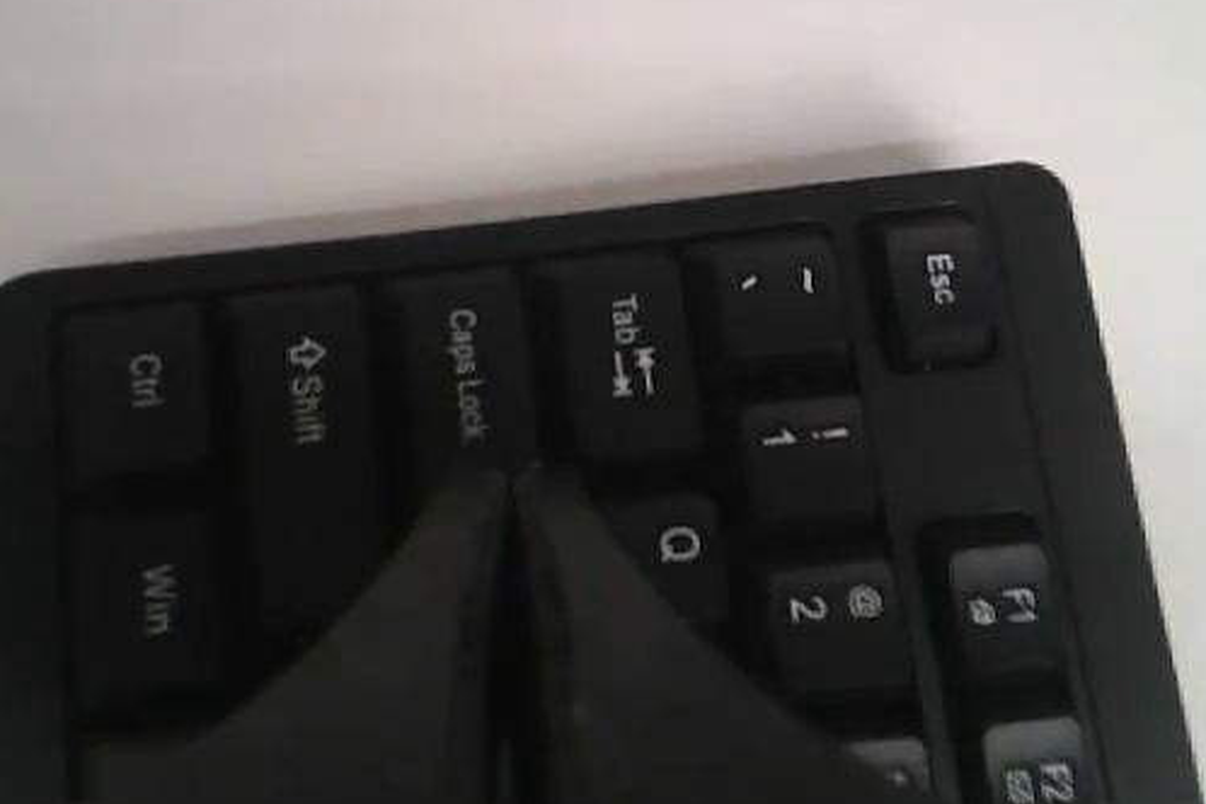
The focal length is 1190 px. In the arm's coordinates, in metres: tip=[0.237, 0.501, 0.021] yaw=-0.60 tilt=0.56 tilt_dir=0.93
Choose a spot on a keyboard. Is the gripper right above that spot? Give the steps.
Keyboard: pixel (812, 456)
Going straight down, the gripper lands at: (493, 601)
Error right in the picture ≈ 0.036 m
Error up in the picture ≈ 0.018 m
Picture right, in the arm's axes = (cos(yaw), sin(yaw)) = (cos(-0.60), sin(-0.60)) = (0.825, -0.565)
Picture up, in the arm's axes = (-sin(yaw), cos(yaw)) = (0.565, 0.825)
Move = error right × picture right + error up × picture up = 0.036 × (0.825, -0.565) + 0.018 × (0.565, 0.825) = (0.040, -0.005) m
New position = tip + move = (0.237, 0.501) + (0.040, -0.005) = (0.277, 0.496) m
Distance to move = √(0.040² + (-0.005)²) = 0.040 m
Lined up (within 0.02 m)? 0.040 ≥ 0.02, so no
